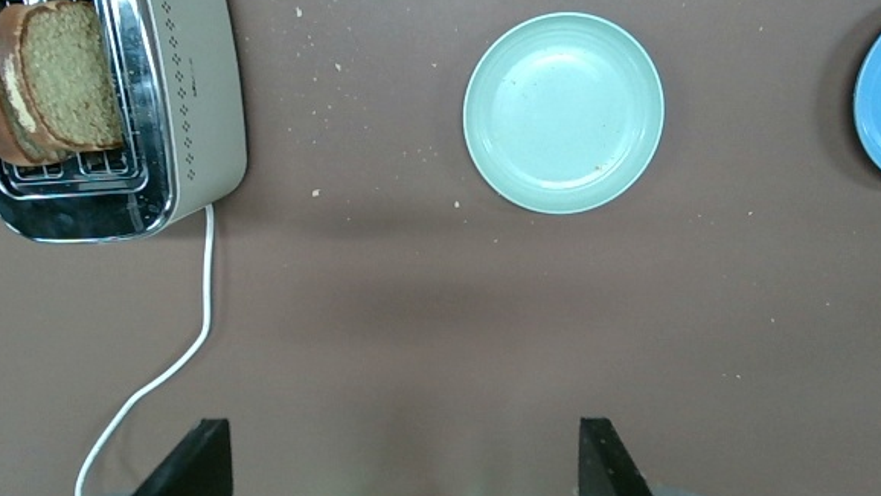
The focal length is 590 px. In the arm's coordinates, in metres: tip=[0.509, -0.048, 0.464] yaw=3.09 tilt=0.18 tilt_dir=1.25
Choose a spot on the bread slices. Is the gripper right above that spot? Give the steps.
Bread slices: pixel (52, 78)
Spot straight below the gripper: (455, 151)
Gap right in the image ≈ -0.271 m
Gap up in the image ≈ 0.088 m
Image right, in the arm's axes = (cos(yaw), sin(yaw)) = (cos(3.09), sin(3.09)) = (-0.999, 0.052)
Image up, in the arm's axes = (-sin(yaw), cos(yaw)) = (-0.052, -0.999)
Move = gap right × image right + gap up × image up = -0.271 × (-0.999, 0.052) + 0.088 × (-0.052, -0.999) = (0.266, -0.102) m
Target = tip + move = (0.509, -0.048) + (0.266, -0.102) = (0.775, -0.150) m
Distance to move = √(0.266² + (-0.102)²) = 0.285 m
Lined up (within 0.02 m)? 0.285 ≥ 0.02, so no
